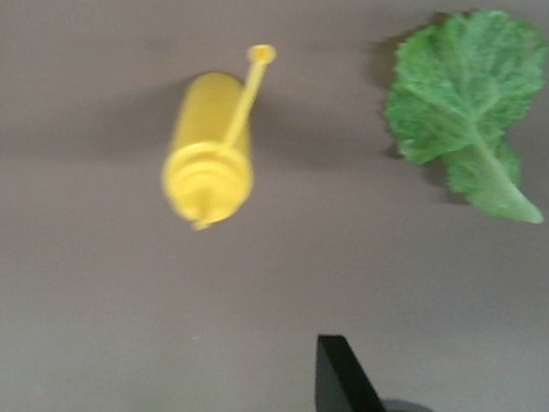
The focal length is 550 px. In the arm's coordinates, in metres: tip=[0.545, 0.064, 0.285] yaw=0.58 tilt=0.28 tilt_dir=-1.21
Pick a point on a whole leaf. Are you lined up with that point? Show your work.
Whole leaf: pixel (467, 101)
Where the gripper would land: (189, 153)
Gap right in the picture ≈ 0.194 m
Gap up in the picture ≈ -0.006 m (measured parallel to the ground, though from here the point appears above the landing spot)
Picture right, in the arm's axes = (cos(yaw), sin(yaw)) = (cos(0.58), sin(0.58)) = (0.836, 0.548)
Picture up, in the arm's axes = (-sin(yaw), cos(yaw)) = (-0.548, 0.836)
Move = gap right × picture right + gap up × picture up = 0.194 × (0.836, 0.548) + (-0.006) × (-0.548, 0.836) = (0.165, 0.101) m
Goal = tip + move = (0.545, 0.064) + (0.165, 0.101) = (0.710, 0.165) m
Distance to move = √(0.165² + 0.101²) = 0.193 m
Lined up (within 0.02 m)? 0.193 ≥ 0.02, so no
